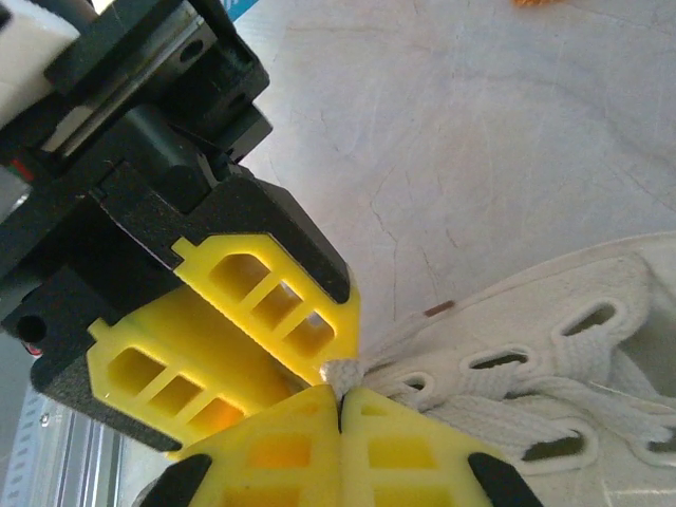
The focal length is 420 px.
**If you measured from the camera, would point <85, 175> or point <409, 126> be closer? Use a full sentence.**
Of point <85, 175> and point <409, 126>, the shallower in depth is point <85, 175>.

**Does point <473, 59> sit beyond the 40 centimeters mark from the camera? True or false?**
False

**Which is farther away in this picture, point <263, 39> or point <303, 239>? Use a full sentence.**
Of the pair point <263, 39> and point <303, 239>, the one farther out is point <263, 39>.

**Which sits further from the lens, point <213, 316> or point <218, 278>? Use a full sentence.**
Comparing how far point <218, 278> and point <213, 316> are from the camera, the farther is point <213, 316>.

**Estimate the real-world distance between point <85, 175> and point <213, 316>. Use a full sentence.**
The distance separating point <85, 175> and point <213, 316> is roughly 5.5 centimeters.

